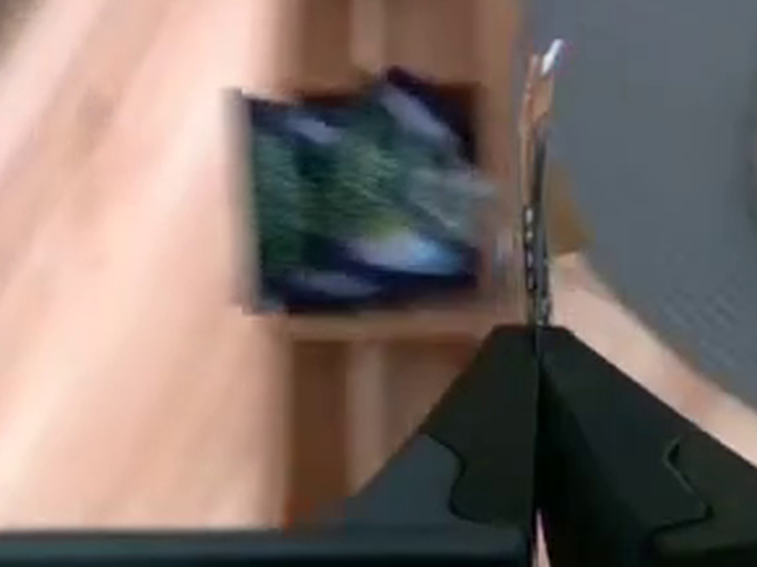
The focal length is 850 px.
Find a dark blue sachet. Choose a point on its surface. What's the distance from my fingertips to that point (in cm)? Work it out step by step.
Where the fingertips would meet: pixel (535, 371), depth ≈ 11.0 cm
Dark blue sachet: pixel (360, 193), depth ≈ 25.9 cm
Ahead = object depth − fingertip depth = 25.9 − 11.0 = 14.9 cm
Right of the fingertips ≈ -4.0 cm
Down from the fingertips ≈ -2.8 cm
Straight-line distance = √(ahead² + right² + down²) = √(14.9² + (-4.0)² + (-2.8)²) = 15.7 cm
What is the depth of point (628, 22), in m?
0.308
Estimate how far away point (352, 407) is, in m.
0.279
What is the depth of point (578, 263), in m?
0.293
